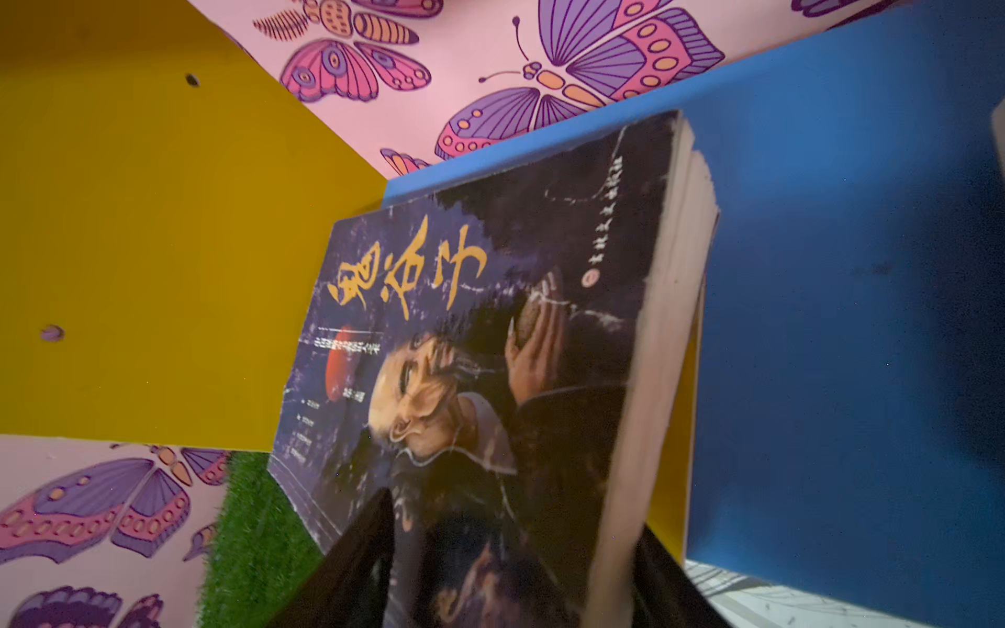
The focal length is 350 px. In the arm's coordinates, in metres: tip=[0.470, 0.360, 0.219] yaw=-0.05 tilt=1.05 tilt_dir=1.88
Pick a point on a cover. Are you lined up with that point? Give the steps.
Cover: at (455, 395)
Where the gripper would land if lowered vertically: (489, 508)
Gap right in the picture ≈ -0.006 m
Gap up in the picture ≈ 0.027 m
Picture right, in the arm's axes = (cos(yaw), sin(yaw)) = (cos(-0.05), sin(-0.05)) = (0.999, -0.050)
Picture up, in the arm's axes = (-sin(yaw), cos(yaw)) = (0.050, 0.999)
Move = gap right · picture right + gap up · picture up = -0.006 · (0.999, -0.050) + 0.027 · (0.050, 0.999) = (-0.005, 0.027) m
Target = tip + move = (0.470, 0.360) + (-0.005, 0.027) = (0.465, 0.387) m
Distance to move = √((-0.005)² + 0.027²) = 0.027 m
Lined up (within 0.02 m)? 0.027 ≥ 0.02, so no
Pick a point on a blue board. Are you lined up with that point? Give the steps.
Blue board: at (849, 498)
Where the gripper would land if lowered vertically: (489, 508)
Gap right in the picture ≈ 0.085 m
Gap up in the picture ≈ 0.001 m
Picture right, in the arm's axes = (cos(yaw), sin(yaw)) = (cos(-0.05), sin(-0.05)) = (0.999, -0.050)
Picture up, in the arm's axes = (-sin(yaw), cos(yaw)) = (0.050, 0.999)
Move = gap right · picture right + gap up · picture up = 0.085 · (0.999, -0.050) + 0.001 · (0.050, 0.999) = (0.085, -0.003) m
Target = tip + move = (0.470, 0.360) + (0.085, -0.003) = (0.555, 0.357) m
Distance to move = √(0.085² + (-0.003)²) = 0.085 m
Lined up (within 0.02 m)? 0.085 ≥ 0.02, so no
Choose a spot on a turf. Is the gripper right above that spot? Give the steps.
Turf: at (267, 554)
Where the gripper would land if lowered vertically: (489, 508)
Gap right in the picture ≈ -0.397 m
Gap up in the picture ≈ -0.043 m
Picture right, in the arm's axes = (cos(yaw), sin(yaw)) = (cos(-0.05), sin(-0.05)) = (0.999, -0.050)
Picture up, in the arm's axes = (-sin(yaw), cos(yaw)) = (0.050, 0.999)
Move = gap right · picture right + gap up · picture up = -0.397 · (0.999, -0.050) + (-0.043) · (0.050, 0.999) = (-0.399, -0.023) m
Target = tip + move = (0.470, 0.360) + (-0.399, -0.023) = (0.071, 0.337) m
Distance to move = √((-0.399)² + (-0.023)²) = 0.400 m
Lined up (within 0.02 m)? 0.400 ≥ 0.02, so no
